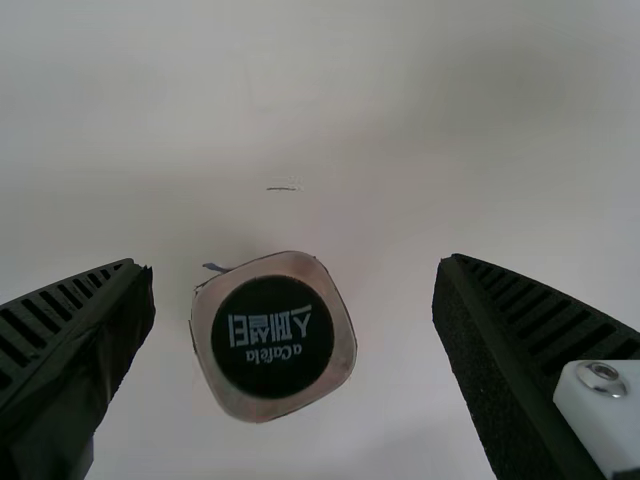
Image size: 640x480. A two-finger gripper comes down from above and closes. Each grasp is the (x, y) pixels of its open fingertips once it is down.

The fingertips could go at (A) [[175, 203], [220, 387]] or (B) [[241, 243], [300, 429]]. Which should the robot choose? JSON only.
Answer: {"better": "B", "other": "finger_hits_object"}

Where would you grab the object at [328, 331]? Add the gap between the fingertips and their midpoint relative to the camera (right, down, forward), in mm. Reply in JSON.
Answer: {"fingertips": [[170, 372], [357, 289]], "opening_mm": 77, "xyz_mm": [-20, 37, 150]}

